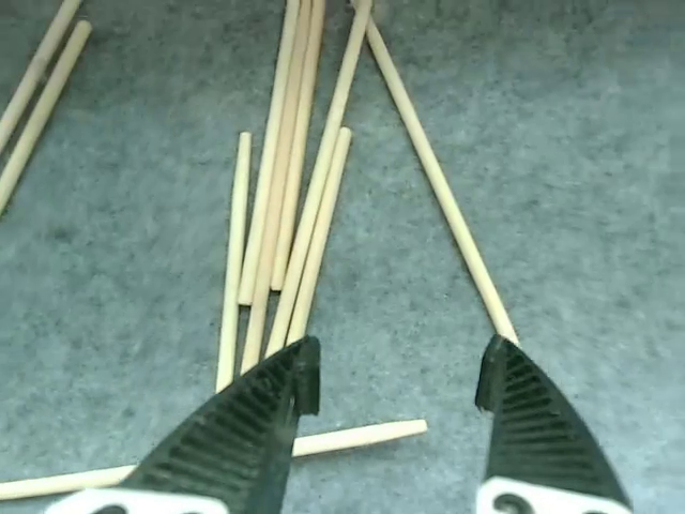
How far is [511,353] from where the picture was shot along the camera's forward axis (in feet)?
0.382

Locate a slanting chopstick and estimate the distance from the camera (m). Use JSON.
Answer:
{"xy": [440, 181], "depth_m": 0.216}

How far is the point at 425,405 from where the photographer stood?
0.197 m

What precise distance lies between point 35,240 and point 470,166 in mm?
208

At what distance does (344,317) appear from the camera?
210 millimetres

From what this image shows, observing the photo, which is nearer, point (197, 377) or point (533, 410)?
point (533, 410)

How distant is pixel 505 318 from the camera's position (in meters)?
0.199

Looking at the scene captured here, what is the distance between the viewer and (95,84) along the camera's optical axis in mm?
250

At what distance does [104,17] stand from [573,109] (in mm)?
240

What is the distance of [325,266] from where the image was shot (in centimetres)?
21.8

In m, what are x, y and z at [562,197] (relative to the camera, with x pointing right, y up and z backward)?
(0.095, 0.026, -0.208)

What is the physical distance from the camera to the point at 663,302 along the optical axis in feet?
0.638

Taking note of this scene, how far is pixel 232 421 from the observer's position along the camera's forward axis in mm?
96

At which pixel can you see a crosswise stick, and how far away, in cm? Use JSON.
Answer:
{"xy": [353, 436], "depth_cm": 19.3}

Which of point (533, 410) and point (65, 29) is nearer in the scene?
point (533, 410)

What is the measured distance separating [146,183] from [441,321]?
15.3 centimetres

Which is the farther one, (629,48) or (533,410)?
(629,48)

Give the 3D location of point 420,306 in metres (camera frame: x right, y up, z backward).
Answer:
(0.035, -0.021, -0.207)

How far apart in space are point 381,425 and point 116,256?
143 millimetres
